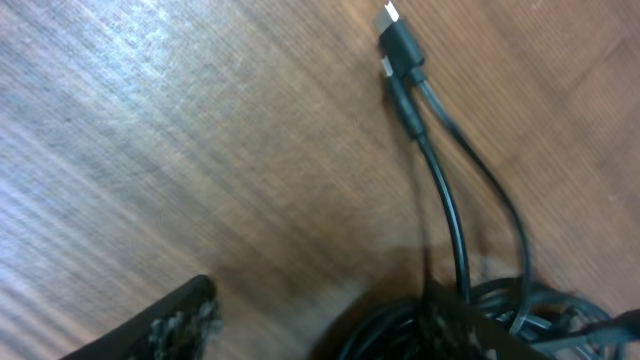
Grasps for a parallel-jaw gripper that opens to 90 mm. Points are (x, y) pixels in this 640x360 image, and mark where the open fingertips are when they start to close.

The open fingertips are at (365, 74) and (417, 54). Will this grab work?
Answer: No

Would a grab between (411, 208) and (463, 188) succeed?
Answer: Yes

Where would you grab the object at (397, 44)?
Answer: [[365, 186], [483, 142]]

